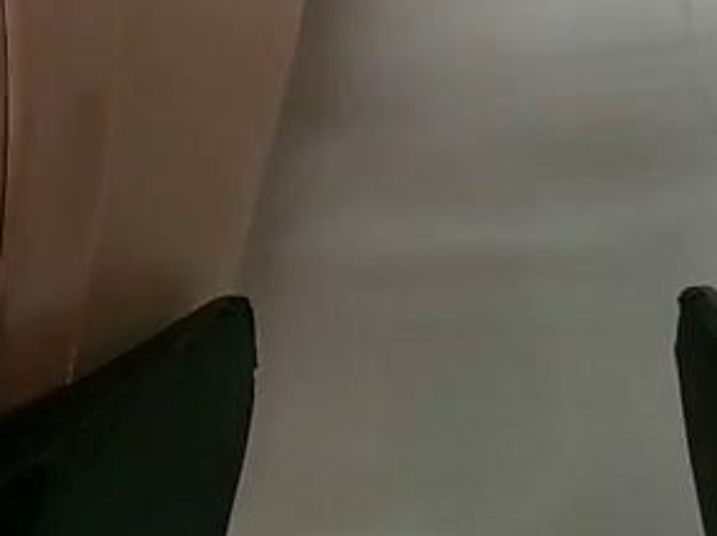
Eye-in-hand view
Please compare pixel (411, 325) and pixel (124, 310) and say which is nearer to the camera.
Pixel (124, 310)
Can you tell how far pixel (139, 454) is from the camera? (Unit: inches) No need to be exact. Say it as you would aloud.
Four inches
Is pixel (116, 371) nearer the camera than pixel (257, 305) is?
Yep
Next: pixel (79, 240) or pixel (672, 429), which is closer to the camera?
Pixel (79, 240)
